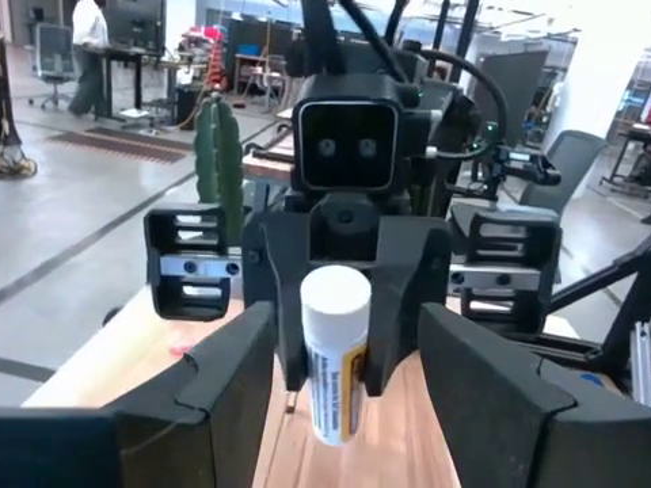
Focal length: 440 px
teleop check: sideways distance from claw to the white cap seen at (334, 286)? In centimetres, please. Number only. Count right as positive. -0.5
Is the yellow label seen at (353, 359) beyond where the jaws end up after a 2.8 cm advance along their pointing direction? no
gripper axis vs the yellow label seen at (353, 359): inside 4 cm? yes
